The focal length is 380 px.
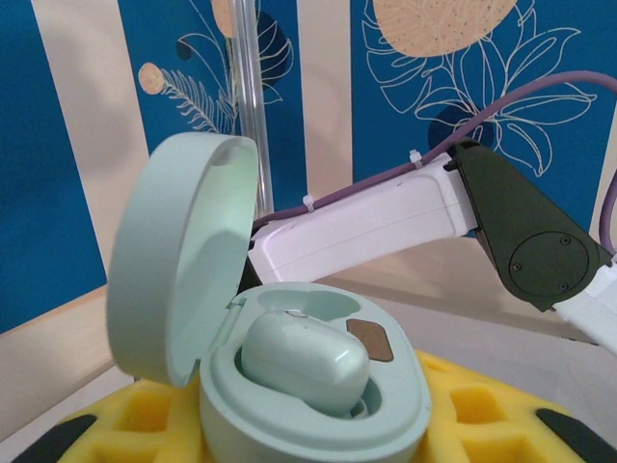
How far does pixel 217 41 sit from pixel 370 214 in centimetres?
63.3

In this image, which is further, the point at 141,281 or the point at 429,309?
the point at 429,309

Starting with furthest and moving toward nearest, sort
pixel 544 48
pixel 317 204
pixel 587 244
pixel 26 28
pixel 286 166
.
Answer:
1. pixel 286 166
2. pixel 544 48
3. pixel 26 28
4. pixel 317 204
5. pixel 587 244

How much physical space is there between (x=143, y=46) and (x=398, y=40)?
0.433 m

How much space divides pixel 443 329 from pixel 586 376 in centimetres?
20.4

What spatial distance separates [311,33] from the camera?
2.409 feet

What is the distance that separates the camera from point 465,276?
73.5cm

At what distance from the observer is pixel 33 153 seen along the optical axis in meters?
0.496

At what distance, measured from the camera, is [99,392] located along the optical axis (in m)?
0.555

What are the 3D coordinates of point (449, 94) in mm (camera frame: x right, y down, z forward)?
(242, -235, 648)

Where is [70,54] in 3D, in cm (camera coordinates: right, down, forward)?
(-33.0, -24.5, 52.0)

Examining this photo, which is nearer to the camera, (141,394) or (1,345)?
(141,394)

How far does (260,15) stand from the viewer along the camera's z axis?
773 millimetres

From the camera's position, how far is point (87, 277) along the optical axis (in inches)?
22.80

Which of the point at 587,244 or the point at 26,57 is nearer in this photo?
the point at 587,244

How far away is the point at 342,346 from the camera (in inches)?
2.42

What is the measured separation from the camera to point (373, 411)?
61 millimetres

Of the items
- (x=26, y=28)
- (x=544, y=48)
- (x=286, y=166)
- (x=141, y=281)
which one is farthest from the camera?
(x=286, y=166)

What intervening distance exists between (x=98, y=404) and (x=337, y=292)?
0.185ft

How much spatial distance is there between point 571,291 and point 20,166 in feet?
2.012

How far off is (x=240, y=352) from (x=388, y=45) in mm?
716

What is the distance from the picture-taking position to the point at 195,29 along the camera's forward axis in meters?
0.700

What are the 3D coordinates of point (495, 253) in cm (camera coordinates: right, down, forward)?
(13.0, 1.6, 26.4)
